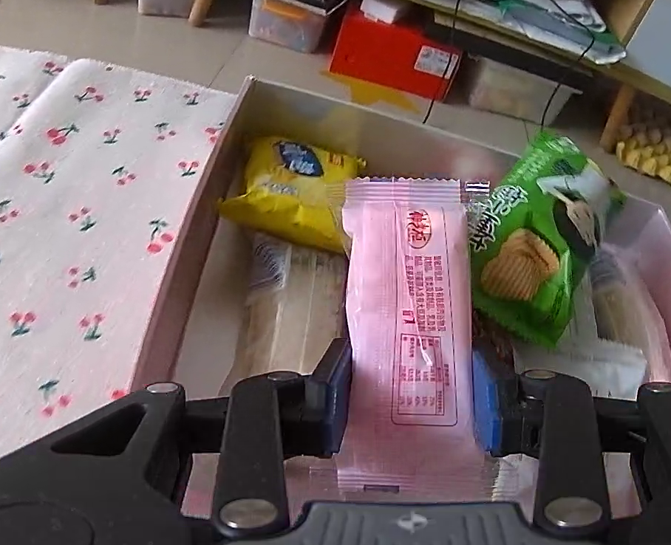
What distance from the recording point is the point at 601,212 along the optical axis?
20.8 centimetres

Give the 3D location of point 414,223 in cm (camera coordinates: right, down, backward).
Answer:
(2.3, -1.4, -15.7)

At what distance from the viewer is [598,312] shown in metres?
0.25

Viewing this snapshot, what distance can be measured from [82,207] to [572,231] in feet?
0.69

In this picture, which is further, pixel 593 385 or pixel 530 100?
pixel 530 100

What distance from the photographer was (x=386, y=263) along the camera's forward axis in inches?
6.00

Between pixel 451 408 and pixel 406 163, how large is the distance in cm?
17.0

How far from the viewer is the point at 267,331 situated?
7.61 inches

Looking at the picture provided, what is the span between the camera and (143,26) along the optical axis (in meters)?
0.92

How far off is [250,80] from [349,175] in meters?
0.07

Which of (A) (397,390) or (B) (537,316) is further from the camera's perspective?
(B) (537,316)

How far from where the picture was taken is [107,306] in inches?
8.13

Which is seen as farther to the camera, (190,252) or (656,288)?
(656,288)

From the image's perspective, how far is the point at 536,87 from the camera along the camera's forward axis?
942mm

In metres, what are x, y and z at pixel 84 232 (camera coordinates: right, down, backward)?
(-0.111, -0.016, -0.225)

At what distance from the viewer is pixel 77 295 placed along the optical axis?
205mm

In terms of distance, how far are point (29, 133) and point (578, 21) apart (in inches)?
34.10
